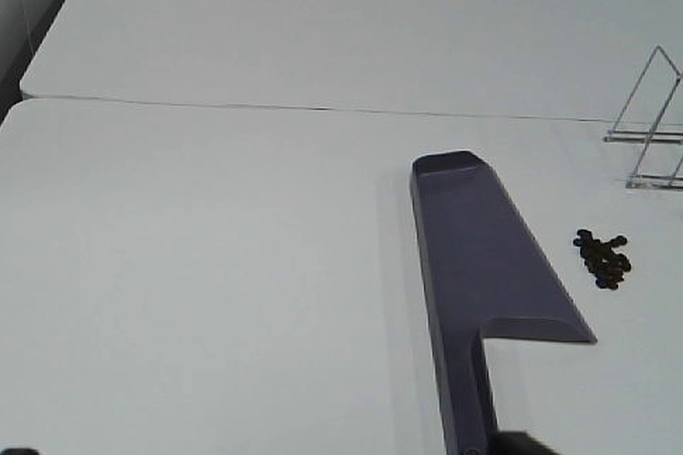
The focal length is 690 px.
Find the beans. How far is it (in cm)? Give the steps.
Pixel: (604, 258)
Endpoints: (582, 259), (628, 259)
Span in pixels = 628 − 582 = 46 px
Physical span ≈ 3.7 cm
Depth = focal length × physical span / span in pixels = 690 × 3.7 / 46 = 55.5 cm
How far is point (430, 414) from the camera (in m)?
0.457
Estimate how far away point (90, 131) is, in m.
0.666
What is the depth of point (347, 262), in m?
0.553
